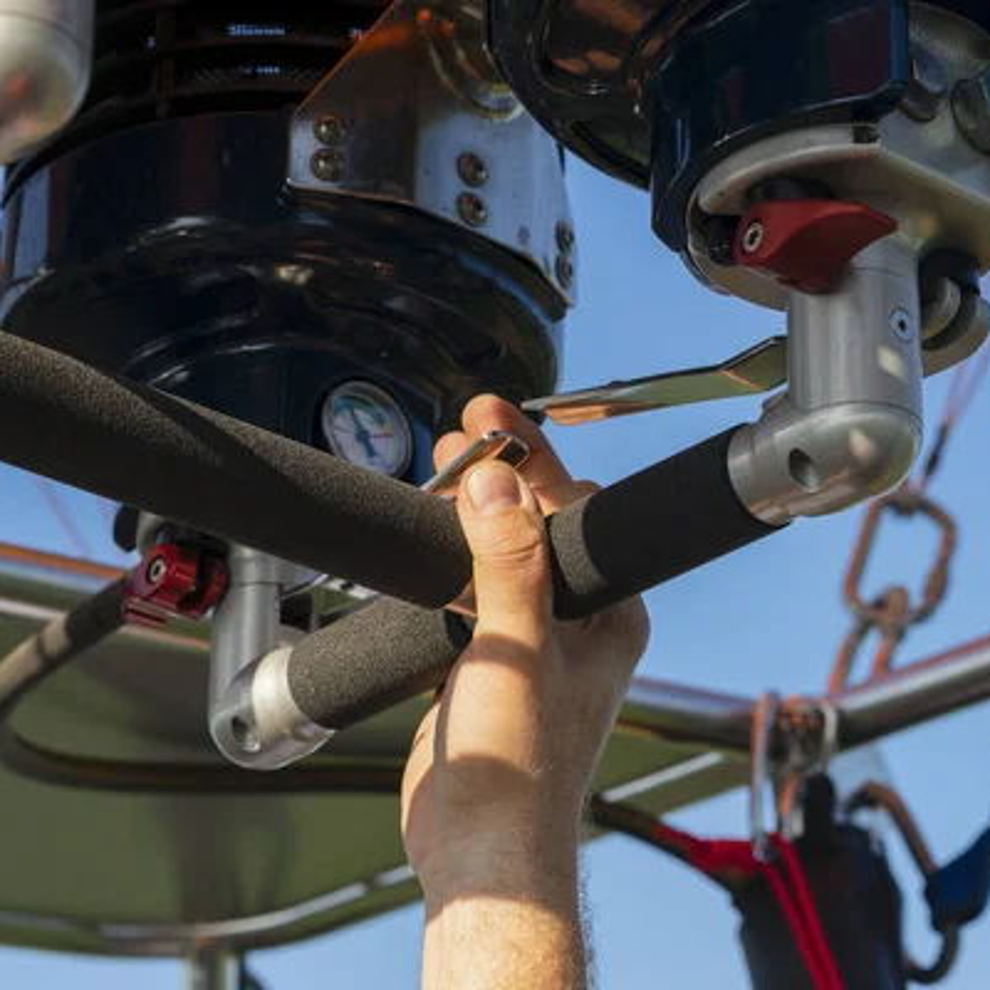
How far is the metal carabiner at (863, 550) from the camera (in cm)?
152.8
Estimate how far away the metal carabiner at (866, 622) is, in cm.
143.8
